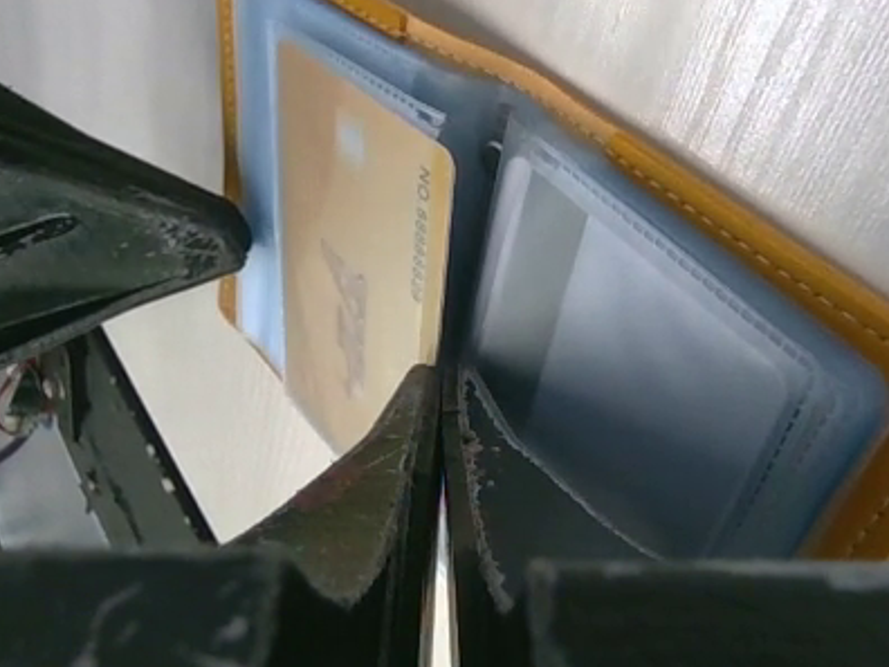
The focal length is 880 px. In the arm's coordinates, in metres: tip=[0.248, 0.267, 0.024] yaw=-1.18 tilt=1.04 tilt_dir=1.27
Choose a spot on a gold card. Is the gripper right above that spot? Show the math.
Gold card: pixel (364, 178)
Where the gripper would land: (505, 364)
Offset right in the picture ≈ -0.015 m
Offset up in the picture ≈ 0.033 m
Picture right, in the arm's axes = (cos(yaw), sin(yaw)) = (cos(-1.18), sin(-1.18)) = (0.381, -0.925)
Picture up, in the arm's axes = (-sin(yaw), cos(yaw)) = (0.925, 0.381)
Move = offset right * picture right + offset up * picture up = -0.015 * (0.381, -0.925) + 0.033 * (0.925, 0.381) = (0.025, 0.026) m
Target = tip + move = (0.248, 0.267) + (0.025, 0.026) = (0.273, 0.293) m
Distance to move = sqrt(0.025^2 + 0.026^2) = 0.036 m
Lined up (within 0.02 m)? 0.036 >= 0.02, so no
